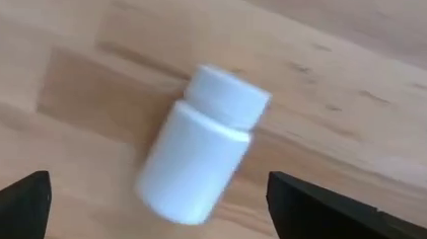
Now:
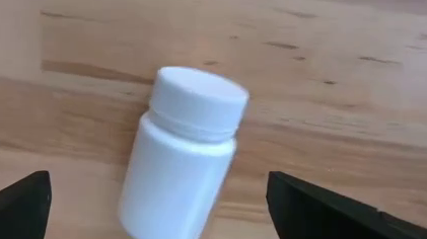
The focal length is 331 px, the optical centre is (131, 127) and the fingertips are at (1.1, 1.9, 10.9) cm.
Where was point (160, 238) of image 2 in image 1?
[176, 210]
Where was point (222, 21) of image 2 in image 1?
[254, 37]
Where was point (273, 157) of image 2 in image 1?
[275, 165]
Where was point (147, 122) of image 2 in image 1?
[182, 103]
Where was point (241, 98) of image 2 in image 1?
[264, 98]
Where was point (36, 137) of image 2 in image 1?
[73, 108]
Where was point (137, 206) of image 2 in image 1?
[159, 178]
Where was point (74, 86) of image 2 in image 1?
[121, 69]
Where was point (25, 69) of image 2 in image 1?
[84, 46]
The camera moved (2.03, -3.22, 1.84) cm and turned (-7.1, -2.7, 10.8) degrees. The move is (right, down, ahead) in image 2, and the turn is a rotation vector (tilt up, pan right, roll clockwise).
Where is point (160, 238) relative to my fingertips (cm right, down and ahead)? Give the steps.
In image 1: (176, 210)
Lens distortion: small
With the camera's turn undone = (176, 210) rotated by (7.1, 2.7, -10.8) degrees = (202, 157)
Shift in y = 157 - 238 = -81 px
Pixels from centre = 157 - 127 = 30 px
Depth = (focal length * move down - pixels from centre * move ahead) / shift = (331 * (-3.22) - 30 * 1.84) / (-81) = (-1065.82 - 55.2) / (-81) = -1121.02 / (-81) = 13.8 cm
Right of the camera = (x - centre x) * depth / focal length = (160 - 131) * 13.8 / 331 = 1.2 cm
Down from the camera = (y - centre y) * depth / focal length = (238 - 127) * 13.8 / 331 = 4.6 cm
Offset = (right, down, depth) - fingertips = (1.2, 4.6, 13.8) - (1.1, 1.9, 10.9) = (0.1, 2.7, 2.9) cm
Would closing now pinch that exact spot? no
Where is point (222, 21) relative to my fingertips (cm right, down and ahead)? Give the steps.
In image 1: (254, 37)
Lens distortion: small
With the camera's turn undone = (254, 37) rotated by (7.1, 2.7, -10.8) degrees = (254, -36)
Shift in y = -36 - 21 = -57 px
Pixels from centre = -36 - 127 = -163 px
Depth = (focal length * move down - pixels from centre * move ahead) / shift = (331 * (-3.22) - (-163) * 1.84) / (-57) = (-1065.82 - (-299.92)) / (-57) = -765.9 / (-57) = 13.4 cm
Right of the camera = (x - centre x) * depth / focal length = (222 - 131) * 13.4 / 331 = 3.7 cm
Down from the camera = (y - centre y) * depth / focal length = (21 - 127) * 13.4 / 331 = -4.3 cm
Offset = (right, down, depth) - fingertips = (3.7, -4.3, 13.4) - (1.1, 1.9, 10.9) = (2.6, -6.2, 2.5) cm
Would closing now pinch that exact spot? no
